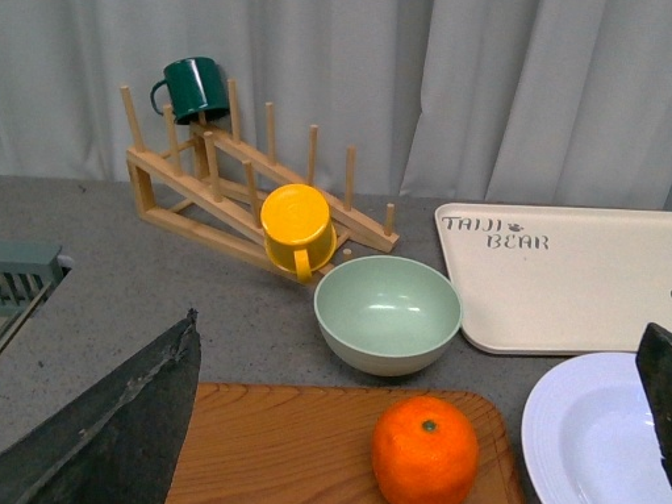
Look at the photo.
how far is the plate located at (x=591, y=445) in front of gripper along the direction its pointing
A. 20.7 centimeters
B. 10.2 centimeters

A.

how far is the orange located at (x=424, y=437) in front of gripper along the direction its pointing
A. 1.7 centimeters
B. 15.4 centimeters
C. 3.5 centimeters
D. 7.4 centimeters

B.

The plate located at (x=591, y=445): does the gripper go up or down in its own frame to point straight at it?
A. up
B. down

B.

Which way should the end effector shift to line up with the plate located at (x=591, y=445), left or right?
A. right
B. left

A.

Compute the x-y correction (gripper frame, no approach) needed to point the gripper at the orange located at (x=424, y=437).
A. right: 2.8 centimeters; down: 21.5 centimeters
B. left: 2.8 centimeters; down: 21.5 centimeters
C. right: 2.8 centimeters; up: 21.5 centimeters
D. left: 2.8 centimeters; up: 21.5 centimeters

A.

